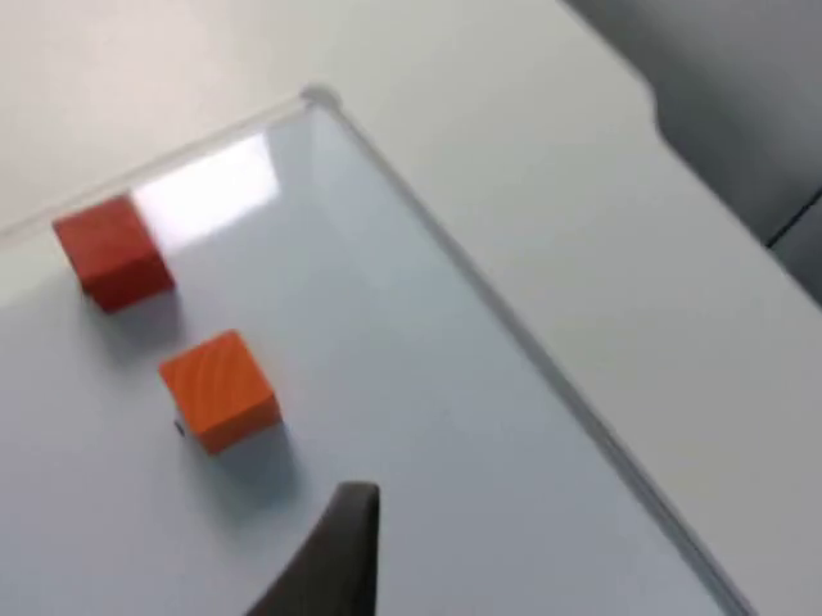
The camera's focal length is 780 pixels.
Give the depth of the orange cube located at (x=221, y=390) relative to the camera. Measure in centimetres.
42.2 centimetres
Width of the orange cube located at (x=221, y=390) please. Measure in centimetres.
4.7 centimetres
